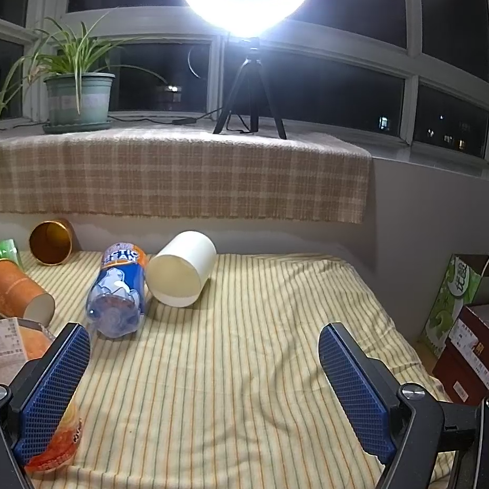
If a robot sorting these two by position mixed up its rule and ordered them left-to-right instead of right-to-left, which comes first, the orange cup at <7, 292> or the white cup at <179, 269>? Answer in JSON. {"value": "the orange cup"}
If this image were projected onto a thin screen and watched from behind the screen, would the white cup at <179, 269> appear to the left or right of the orange cup at <7, 292>? Answer in JSON. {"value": "left"}
